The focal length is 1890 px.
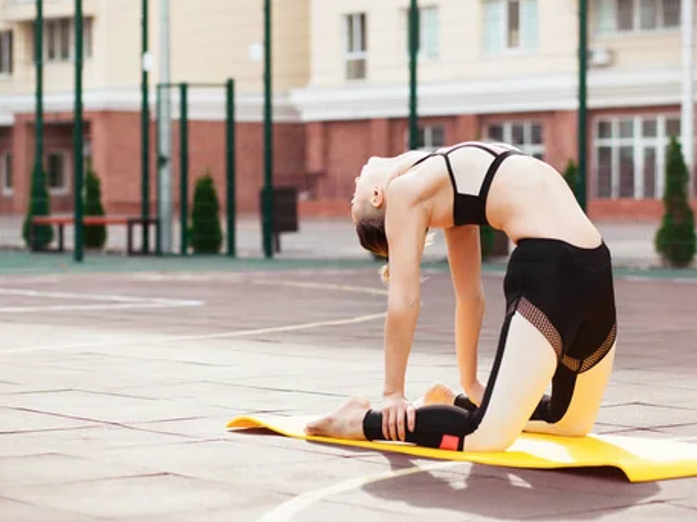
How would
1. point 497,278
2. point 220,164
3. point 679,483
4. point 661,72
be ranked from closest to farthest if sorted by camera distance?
point 679,483 → point 497,278 → point 220,164 → point 661,72

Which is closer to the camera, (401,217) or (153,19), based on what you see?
(401,217)

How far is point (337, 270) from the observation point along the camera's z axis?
78.2ft

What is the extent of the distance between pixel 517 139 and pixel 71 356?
121ft

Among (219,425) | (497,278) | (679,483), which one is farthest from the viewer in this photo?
(497,278)

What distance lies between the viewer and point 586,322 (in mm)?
7069

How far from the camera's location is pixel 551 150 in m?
47.2

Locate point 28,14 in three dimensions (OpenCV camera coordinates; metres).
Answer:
(-9.40, -7.25, 55.52)

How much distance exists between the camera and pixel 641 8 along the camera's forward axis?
46.1 m

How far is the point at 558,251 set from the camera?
7005 mm

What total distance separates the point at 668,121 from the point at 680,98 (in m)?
0.80

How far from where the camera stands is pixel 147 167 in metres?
28.4

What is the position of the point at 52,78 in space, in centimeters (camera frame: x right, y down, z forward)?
(-862, -533, 5509)

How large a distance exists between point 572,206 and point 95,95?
4687 centimetres

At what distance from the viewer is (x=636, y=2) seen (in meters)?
46.2

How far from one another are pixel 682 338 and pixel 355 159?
3652 cm

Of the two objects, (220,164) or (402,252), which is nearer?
(402,252)

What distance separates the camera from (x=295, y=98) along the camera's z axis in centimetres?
5108

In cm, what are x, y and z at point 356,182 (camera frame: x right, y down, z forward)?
(3, -31, 751)

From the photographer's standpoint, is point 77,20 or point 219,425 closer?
point 219,425

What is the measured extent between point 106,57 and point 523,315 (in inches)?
1873

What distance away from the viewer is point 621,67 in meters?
46.0

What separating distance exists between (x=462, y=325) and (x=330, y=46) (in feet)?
143
